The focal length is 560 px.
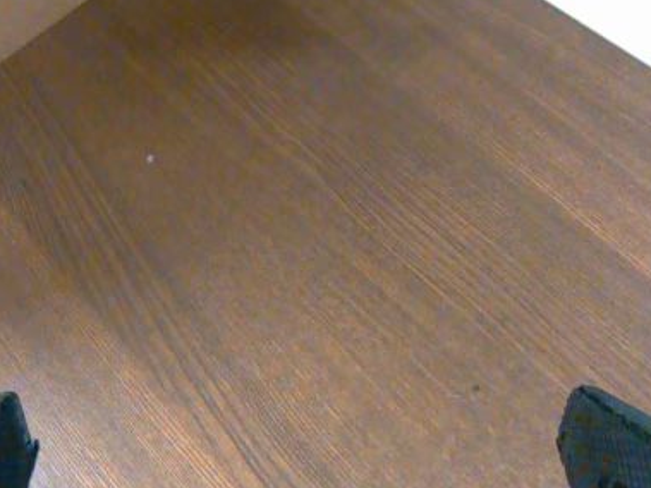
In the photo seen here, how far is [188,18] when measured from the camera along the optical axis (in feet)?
1.52

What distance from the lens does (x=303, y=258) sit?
0.38m

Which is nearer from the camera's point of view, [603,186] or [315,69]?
[603,186]

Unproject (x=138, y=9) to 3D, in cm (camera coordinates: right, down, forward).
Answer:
(-16.2, -20.2, 46.6)

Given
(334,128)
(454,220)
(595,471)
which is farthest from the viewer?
(334,128)

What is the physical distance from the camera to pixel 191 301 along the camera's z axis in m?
0.37

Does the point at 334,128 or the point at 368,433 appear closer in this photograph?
the point at 368,433

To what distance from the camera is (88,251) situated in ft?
1.27

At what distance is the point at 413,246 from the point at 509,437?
13.2 centimetres

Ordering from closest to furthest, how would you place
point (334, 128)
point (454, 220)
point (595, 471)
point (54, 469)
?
point (595, 471), point (54, 469), point (454, 220), point (334, 128)

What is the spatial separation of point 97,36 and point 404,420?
387mm

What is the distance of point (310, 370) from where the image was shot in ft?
1.17

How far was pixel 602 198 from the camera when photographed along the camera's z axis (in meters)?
0.40

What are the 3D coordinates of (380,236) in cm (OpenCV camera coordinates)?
(3.8, -0.6, 39.0)

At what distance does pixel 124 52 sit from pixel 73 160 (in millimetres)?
105

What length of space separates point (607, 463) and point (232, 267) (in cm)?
31.5

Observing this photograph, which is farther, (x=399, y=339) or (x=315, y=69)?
(x=315, y=69)

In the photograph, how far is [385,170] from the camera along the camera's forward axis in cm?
40.8

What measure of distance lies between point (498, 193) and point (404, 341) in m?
0.13

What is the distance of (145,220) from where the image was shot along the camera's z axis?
39.5 cm

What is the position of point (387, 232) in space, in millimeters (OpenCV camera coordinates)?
(42, -8, 391)

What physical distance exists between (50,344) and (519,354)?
0.998ft

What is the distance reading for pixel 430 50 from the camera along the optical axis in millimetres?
448
